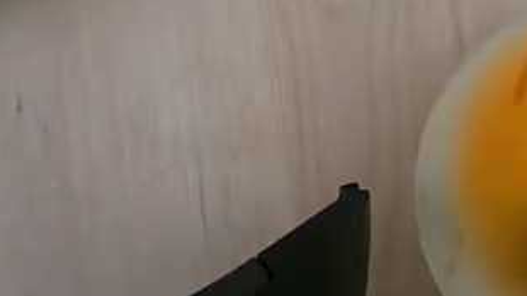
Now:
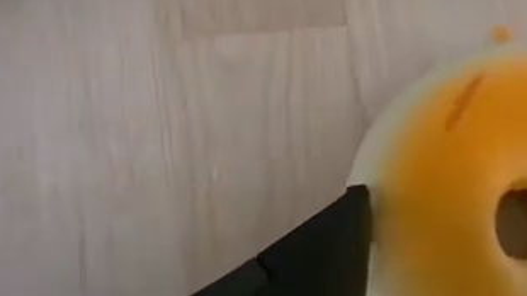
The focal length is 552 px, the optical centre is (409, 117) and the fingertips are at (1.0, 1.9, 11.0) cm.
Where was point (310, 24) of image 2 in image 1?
out of view
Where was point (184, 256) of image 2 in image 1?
[294, 202]
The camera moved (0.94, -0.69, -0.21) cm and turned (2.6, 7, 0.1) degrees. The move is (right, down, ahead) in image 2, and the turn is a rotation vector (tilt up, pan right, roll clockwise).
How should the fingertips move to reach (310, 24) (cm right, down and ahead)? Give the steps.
Same point in image 1: out of view, so can't triangulate
Estimated depth ≈ 14.3 cm
Right of the camera = (x - centre x) × depth / focal length = (310 - 409) × 14.3 / 552 = -2.6 cm
Down from the camera = (y - centre y) × depth / focal length = (24 - 117) × 14.3 / 552 = -2.4 cm
Offset = (right, down, depth) - fingertips = (-2.6, -2.4, 14.3) - (1.0, 1.9, 11.0) = (-3.6, -4.3, 3.3) cm
If I closed now, would that point be between the fingertips? no
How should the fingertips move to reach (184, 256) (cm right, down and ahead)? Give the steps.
Same point in image 1: (294, 202)
Lens distortion: small
Corrected for the turn = (294, 202) rotated by (-2.6, -7, -0.1) degrees = (220, 232)
Disparity in x = 220 - 184 = 36 px
Pixels from centre = 220 - 409 = -189 px
Depth = (focal length × move right - pixels from centre × move ahead) / disparity = (552 × 0.94 - (-189) × (-0.21)) / 36 = (518.88 - 39.69) / 36 = 479.19 / 36 = 13.3 cm
Right of the camera = (x - centre x) × depth / focal length = (184 - 409) × 13.3 / 552 = -5.4 cm
Down from the camera = (y - centre y) × depth / focal length = (256 - 117) × 13.3 / 552 = 3.3 cm
Offset = (right, down, depth) - fingertips = (-5.4, 3.3, 13.3) - (1.0, 1.9, 11.0) = (-6.4, 1.4, 2.3) cm
If I closed now, would that point be between the fingertips? no
